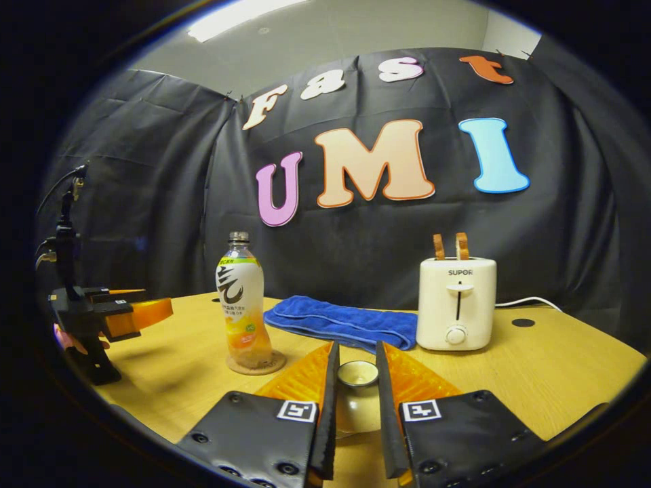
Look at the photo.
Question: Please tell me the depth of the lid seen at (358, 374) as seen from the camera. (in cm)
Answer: The lid seen at (358, 374) sits about 10.9 centimeters away.

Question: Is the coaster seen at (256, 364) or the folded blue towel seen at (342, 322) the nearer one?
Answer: The coaster is closer to the camera.

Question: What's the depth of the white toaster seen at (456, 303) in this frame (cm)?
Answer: 27.5 centimeters, roughly.

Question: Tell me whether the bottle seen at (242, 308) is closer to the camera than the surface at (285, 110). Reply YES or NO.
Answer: YES

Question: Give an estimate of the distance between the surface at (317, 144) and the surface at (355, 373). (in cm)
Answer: That's roughly 82.1 centimeters.

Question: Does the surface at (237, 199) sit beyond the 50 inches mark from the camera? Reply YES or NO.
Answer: NO

